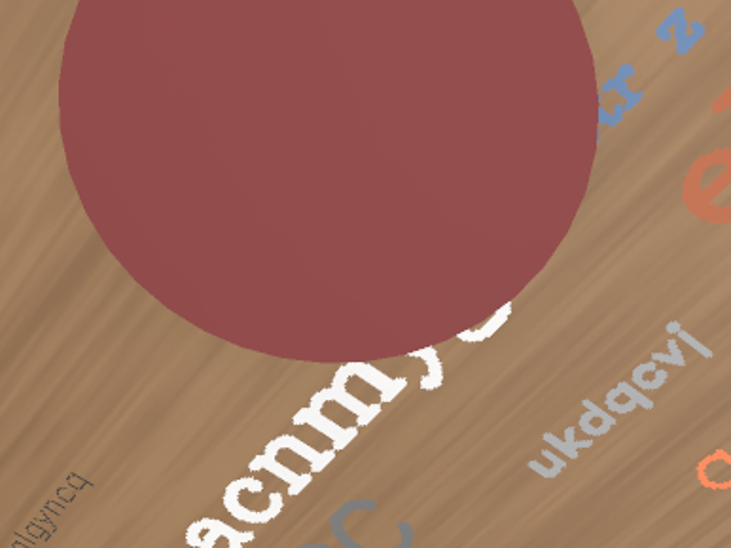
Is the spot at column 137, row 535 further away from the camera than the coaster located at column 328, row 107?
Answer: yes
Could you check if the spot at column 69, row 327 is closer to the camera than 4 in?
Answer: no
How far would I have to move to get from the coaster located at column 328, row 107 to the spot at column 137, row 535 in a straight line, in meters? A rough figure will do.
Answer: about 0.12 m
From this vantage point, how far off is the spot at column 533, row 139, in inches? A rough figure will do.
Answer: about 8 in
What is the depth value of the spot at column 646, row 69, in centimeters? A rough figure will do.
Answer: about 20 cm
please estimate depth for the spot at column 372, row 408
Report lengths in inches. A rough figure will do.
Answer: about 9 in
